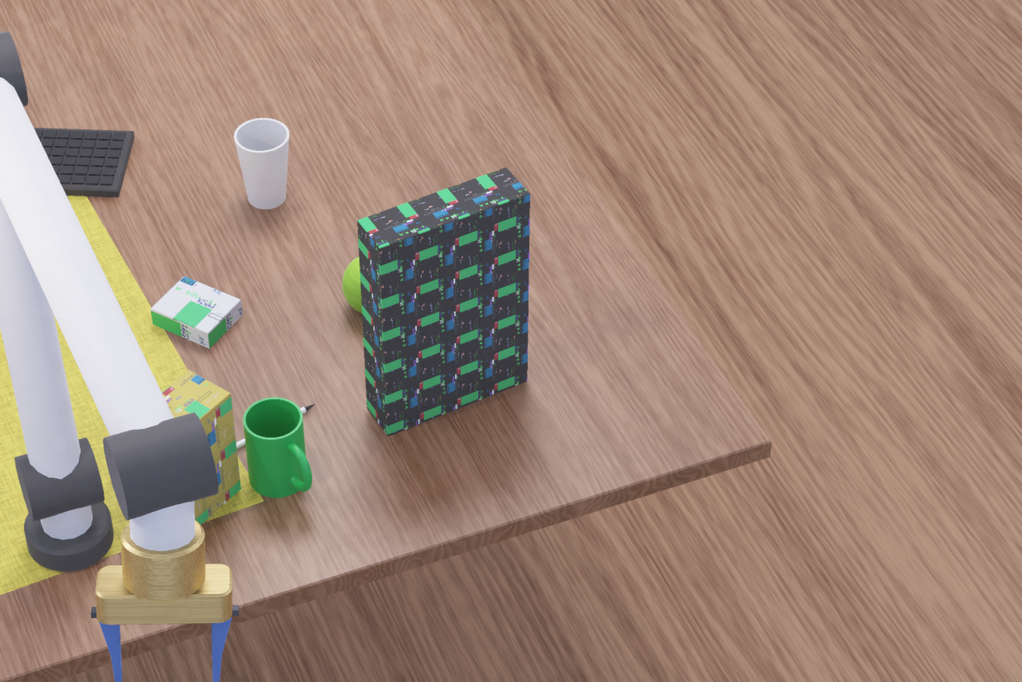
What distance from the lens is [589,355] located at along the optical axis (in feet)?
9.63

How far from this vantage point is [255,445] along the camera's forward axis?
270.4 centimetres

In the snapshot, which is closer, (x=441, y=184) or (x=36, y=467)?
(x=36, y=467)

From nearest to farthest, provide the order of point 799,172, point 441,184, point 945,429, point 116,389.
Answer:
point 116,389 < point 441,184 < point 945,429 < point 799,172

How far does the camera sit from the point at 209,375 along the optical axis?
2907 mm

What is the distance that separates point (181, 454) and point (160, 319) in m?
0.95

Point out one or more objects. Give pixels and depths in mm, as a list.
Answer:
- box [196, 312]: 2948 mm
- cup [263, 160]: 3070 mm

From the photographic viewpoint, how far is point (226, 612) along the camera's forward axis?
211.1cm

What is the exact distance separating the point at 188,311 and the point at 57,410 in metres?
0.43

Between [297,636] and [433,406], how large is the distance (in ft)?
2.82

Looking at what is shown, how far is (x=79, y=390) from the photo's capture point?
288.6 cm

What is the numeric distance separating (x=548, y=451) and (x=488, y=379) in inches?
4.78

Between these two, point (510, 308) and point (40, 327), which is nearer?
point (40, 327)

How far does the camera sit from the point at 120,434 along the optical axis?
80.43 inches

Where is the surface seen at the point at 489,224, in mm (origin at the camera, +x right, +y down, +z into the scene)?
(-25, -133, 2691)

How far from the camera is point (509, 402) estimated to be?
2.88 metres

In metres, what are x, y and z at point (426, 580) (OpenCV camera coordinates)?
(-0.132, 0.373, 3.665)

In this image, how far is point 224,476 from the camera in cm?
272.4
